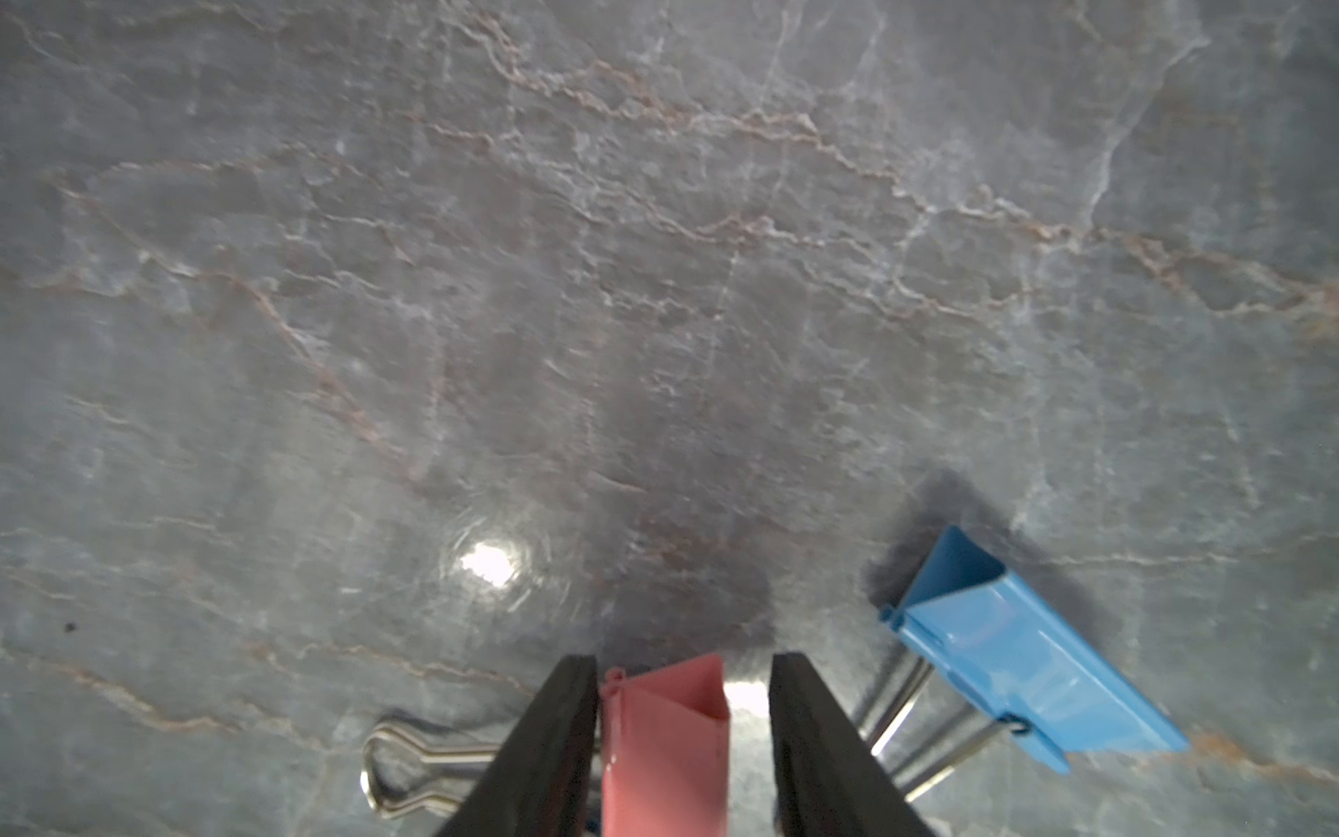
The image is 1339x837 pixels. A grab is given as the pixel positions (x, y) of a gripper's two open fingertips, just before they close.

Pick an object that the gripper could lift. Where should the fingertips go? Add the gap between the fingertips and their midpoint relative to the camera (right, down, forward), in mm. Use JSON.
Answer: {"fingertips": [[924, 732], [1077, 571]], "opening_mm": 46, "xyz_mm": [71, 49, 102]}

